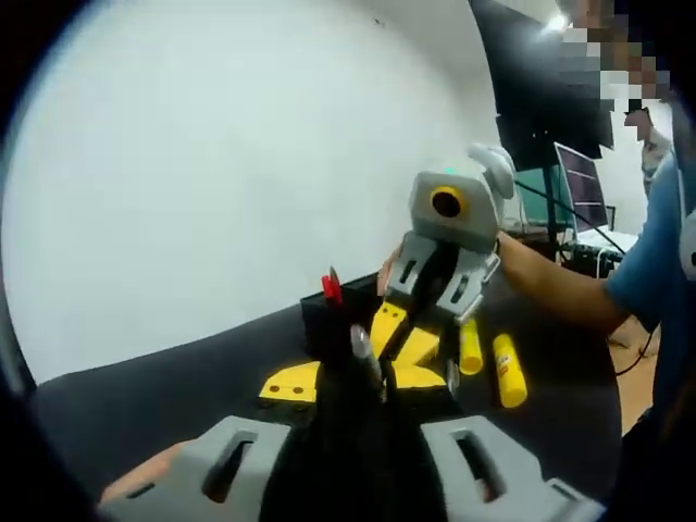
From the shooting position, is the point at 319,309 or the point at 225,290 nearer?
the point at 319,309

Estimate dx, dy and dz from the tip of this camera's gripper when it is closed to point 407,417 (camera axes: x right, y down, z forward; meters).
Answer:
(0.021, 0.002, -0.061)

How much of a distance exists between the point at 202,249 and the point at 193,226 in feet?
0.188

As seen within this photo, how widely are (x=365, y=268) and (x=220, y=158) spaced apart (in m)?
0.587

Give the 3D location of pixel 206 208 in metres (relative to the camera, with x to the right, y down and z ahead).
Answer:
(-0.335, -0.121, 0.440)

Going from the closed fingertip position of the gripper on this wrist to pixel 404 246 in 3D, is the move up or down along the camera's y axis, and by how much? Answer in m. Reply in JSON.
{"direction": "up", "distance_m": 0.064}

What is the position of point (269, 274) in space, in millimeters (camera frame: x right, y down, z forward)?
(-215, 34, 566)

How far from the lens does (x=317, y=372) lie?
98 millimetres

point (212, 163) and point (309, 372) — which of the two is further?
point (212, 163)

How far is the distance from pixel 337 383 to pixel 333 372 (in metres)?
0.026

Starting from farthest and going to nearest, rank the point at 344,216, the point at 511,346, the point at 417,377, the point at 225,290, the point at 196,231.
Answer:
the point at 344,216
the point at 225,290
the point at 196,231
the point at 511,346
the point at 417,377

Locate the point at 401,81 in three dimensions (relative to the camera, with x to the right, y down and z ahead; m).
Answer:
(0.275, -1.013, 0.980)

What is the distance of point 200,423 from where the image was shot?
17.7cm

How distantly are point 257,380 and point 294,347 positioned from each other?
10.3cm

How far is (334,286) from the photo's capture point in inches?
10.48

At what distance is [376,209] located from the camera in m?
0.843

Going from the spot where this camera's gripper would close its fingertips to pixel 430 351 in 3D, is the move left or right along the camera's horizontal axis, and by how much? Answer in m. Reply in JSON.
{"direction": "right", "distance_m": 0.054}

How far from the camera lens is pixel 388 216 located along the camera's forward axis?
2.943 feet

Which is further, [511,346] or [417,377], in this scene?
[511,346]

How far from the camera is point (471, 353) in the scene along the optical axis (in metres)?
0.235

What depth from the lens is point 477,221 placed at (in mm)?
148

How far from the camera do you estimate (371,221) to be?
82.7cm

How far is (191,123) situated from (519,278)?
2.328 feet

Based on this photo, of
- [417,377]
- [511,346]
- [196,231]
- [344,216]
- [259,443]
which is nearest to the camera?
[259,443]

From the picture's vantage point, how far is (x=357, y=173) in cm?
76.7

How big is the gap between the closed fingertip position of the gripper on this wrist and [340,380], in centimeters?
18.2

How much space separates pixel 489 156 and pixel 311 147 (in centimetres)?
60.8
